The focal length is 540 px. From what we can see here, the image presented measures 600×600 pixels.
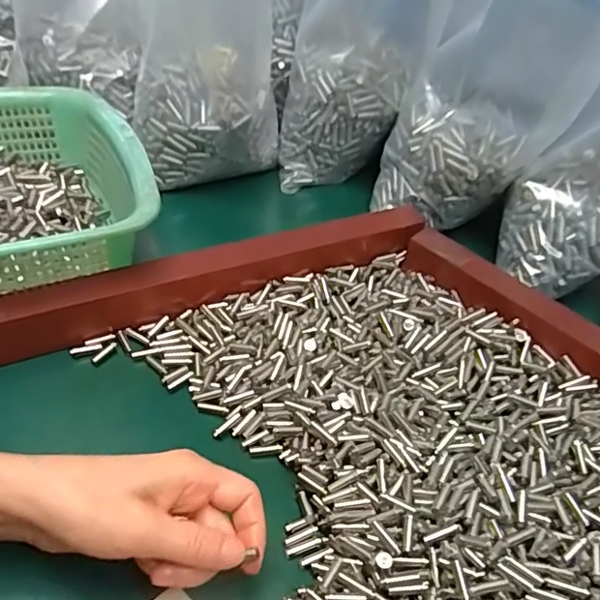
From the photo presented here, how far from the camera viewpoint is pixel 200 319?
0.404 meters

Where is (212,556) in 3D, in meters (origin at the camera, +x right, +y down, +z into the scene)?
(-0.040, 0.119, 0.231)

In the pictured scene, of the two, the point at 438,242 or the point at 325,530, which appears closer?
the point at 325,530

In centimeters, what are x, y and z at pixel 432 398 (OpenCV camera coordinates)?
(9.1, 7.1, 37.2)

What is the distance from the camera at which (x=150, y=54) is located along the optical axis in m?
0.553

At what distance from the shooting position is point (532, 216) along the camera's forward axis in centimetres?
45.2

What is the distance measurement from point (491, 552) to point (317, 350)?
172mm

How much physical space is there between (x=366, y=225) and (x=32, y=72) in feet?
1.046

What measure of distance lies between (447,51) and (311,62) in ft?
0.417

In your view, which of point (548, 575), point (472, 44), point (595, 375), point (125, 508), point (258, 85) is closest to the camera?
point (125, 508)

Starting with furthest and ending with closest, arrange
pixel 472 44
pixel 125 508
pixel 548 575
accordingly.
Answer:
pixel 472 44
pixel 548 575
pixel 125 508

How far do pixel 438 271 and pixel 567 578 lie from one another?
253 millimetres

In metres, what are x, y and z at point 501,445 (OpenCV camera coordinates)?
(0.128, 0.095, 0.337)

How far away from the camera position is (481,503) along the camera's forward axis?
293 millimetres

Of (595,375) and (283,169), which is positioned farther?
(283,169)

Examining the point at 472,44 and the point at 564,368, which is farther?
the point at 472,44

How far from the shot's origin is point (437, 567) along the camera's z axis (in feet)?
0.882

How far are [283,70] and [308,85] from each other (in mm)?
76

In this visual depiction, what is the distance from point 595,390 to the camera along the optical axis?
37.8 centimetres

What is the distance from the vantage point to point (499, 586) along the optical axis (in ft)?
0.839

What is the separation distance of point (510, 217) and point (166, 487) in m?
0.366

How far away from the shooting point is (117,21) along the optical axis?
0.567 metres

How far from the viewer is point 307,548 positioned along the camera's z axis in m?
0.285
